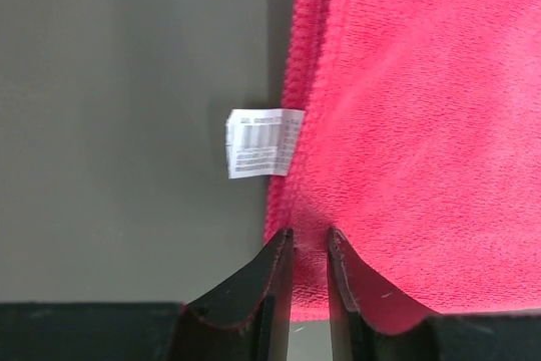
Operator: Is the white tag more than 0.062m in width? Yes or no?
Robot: No
